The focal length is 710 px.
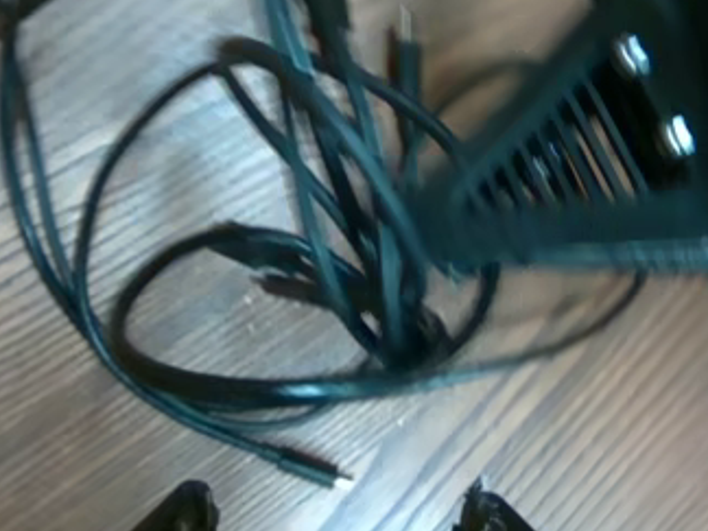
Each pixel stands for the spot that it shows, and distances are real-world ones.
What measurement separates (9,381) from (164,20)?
147mm

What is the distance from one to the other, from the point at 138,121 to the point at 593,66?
0.176 m

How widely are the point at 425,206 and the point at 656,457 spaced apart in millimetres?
224

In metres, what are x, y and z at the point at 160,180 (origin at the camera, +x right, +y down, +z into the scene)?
(-0.074, -0.032, 0.271)

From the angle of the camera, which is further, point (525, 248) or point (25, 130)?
point (25, 130)

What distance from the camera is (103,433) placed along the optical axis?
0.260m

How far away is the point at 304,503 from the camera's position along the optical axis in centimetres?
28.0

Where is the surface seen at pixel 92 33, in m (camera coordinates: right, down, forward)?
(-0.098, -0.087, 0.267)

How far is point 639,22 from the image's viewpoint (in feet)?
0.499

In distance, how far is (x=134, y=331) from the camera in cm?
26.5

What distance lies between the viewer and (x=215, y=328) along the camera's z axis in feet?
0.898

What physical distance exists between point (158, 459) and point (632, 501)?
21.0 cm

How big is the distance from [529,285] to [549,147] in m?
0.159

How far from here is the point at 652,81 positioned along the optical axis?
0.150 meters

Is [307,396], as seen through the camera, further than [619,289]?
No

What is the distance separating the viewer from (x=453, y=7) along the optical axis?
12.15 inches

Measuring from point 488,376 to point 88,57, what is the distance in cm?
20.5

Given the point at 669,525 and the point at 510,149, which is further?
the point at 669,525

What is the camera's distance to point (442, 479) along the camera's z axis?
296 millimetres

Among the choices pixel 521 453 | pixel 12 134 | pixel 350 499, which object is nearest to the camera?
pixel 12 134

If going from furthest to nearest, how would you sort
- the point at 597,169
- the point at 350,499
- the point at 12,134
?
the point at 350,499 > the point at 12,134 > the point at 597,169

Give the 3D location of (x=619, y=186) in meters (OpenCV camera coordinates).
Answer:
(0.058, -0.017, 0.155)

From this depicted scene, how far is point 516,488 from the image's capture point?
1.002 ft
